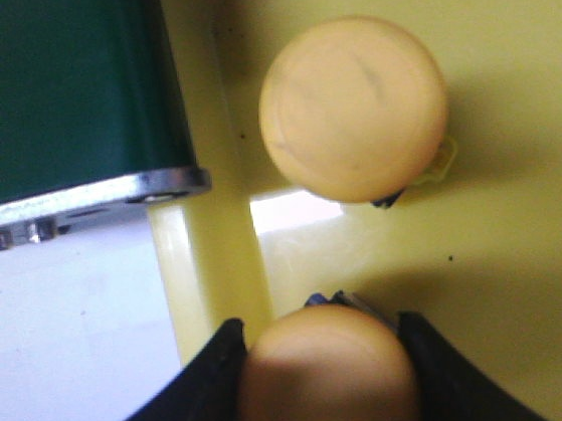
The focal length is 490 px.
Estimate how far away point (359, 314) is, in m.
0.099
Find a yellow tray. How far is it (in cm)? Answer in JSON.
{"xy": [517, 252], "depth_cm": 17.1}
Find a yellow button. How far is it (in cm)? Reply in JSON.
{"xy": [354, 101], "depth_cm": 10.2}
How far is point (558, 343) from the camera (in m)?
0.170
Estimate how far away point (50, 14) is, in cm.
12.1
